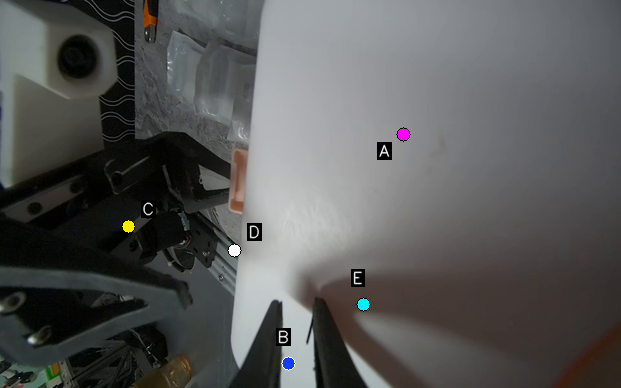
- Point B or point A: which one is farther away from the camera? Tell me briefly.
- Point B, by depth.
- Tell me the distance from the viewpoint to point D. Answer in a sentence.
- Point D sits about 0.365 m away.
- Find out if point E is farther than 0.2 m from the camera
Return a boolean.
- False
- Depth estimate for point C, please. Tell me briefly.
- Roughly 0.157 m from the viewpoint.
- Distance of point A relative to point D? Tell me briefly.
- Just about 0.355 m.
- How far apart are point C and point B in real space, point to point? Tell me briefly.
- About 0.140 m, straight-line.
